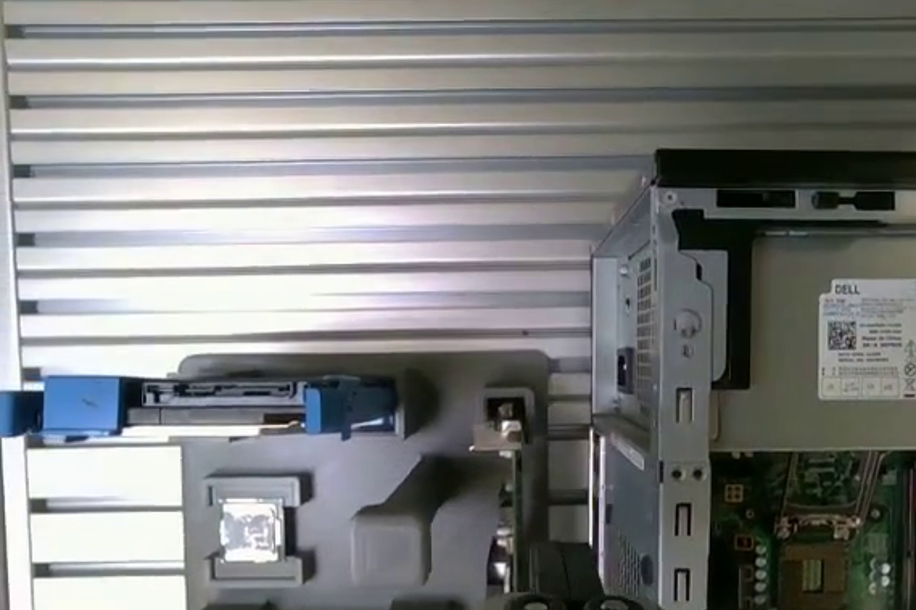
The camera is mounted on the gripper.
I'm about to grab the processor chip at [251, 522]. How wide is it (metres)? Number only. 0.035
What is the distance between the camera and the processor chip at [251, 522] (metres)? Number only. 0.362
